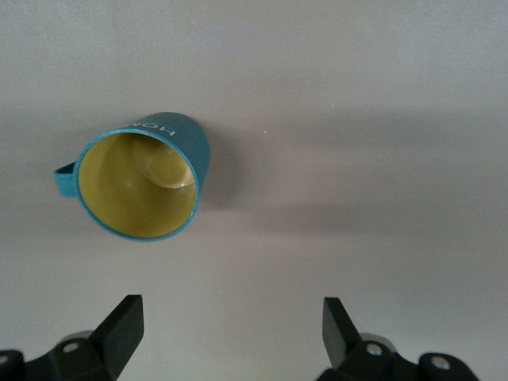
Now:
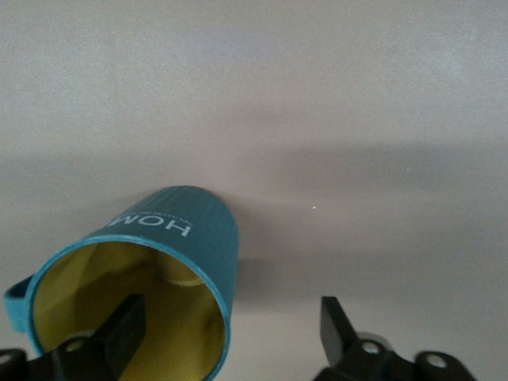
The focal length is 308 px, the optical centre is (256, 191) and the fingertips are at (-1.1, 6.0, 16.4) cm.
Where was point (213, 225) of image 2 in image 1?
[190, 134]
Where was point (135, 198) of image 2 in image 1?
[133, 119]
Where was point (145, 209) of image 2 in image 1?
[144, 121]
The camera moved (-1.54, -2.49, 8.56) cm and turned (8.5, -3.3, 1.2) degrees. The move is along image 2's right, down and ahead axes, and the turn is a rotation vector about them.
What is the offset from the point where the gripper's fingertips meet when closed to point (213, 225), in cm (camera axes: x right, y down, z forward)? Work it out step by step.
In image 1: (190, 134)
Lens distortion: small
Corrected for the turn = (190, 134) rotated by (-8.5, 3.3, -1.2) degrees = (209, 182)
Shift in y = 182 - 225 = -43 px
Pixels from centre = 182 - 191 = -9 px
Depth = (focal length × move down - pixels from centre × move ahead) / shift = (308 × (-2.49) - (-9) × 8.56) / (-43) = (-766.92 - (-77.04)) / (-43) = -689.88 / (-43) = 16.0 cm
Right of the camera = (x - centre x) × depth / focal length = (213 - 256) × 16.0 / 308 = -2.2 cm
Down from the camera = (y - centre y) × depth / focal length = (225 - 191) × 16.0 / 308 = 1.8 cm
Offset = (right, down, depth) - fingertips = (-2.2, 1.8, 16.0) - (-1.1, 6.0, 16.4) = (-1.1, -4.2, -0.4) cm
If I closed now, would that point be between the fingertips? no
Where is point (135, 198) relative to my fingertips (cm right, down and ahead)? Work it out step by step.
In image 1: (133, 119)
Lens distortion: small
Corrected for the turn = (133, 119) rotated by (-8.5, 3.3, -1.2) degrees = (155, 169)
Shift in y = 169 - 198 = -29 px
Pixels from centre = 169 - 191 = -22 px
Depth = (focal length × move down - pixels from centre × move ahead) / shift = (308 × (-2.49) - (-22) × 8.56) / (-29) = (-766.92 - (-188.32)) / (-29) = -578.6 / (-29) = 20.0 cm
Right of the camera = (x - centre x) × depth / focal length = (135 - 256) × 20.0 / 308 = -7.9 cm
Down from the camera = (y - centre y) × depth / focal length = (198 - 191) × 20.0 / 308 = 0.5 cm
Offset = (right, down, depth) - fingertips = (-7.9, 0.5, 20.0) - (-1.1, 6.0, 16.4) = (-6.8, -5.5, 3.6) cm
If I closed now, would that point be between the fingertips? no
